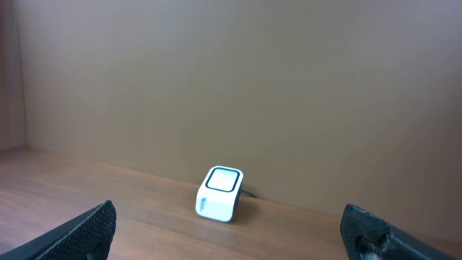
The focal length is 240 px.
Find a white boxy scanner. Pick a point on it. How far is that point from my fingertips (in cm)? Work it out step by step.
Where the fingertips would meet: pixel (228, 215), depth: about 9.5 cm
White boxy scanner: pixel (219, 192), depth: about 53.4 cm
Forward = object depth - fingertip depth = 53.4 - 9.5 = 43.9 cm
Right of the fingertips: about -2.2 cm
Down from the fingertips: about 10.9 cm
Distance = sqrt(forward^2 + right^2 + down^2) = sqrt(43.9^2 + (-2.2)^2 + 10.9^2) = 45.3 cm
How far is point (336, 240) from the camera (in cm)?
49.7
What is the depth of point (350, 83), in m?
0.543
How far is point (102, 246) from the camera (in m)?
0.085
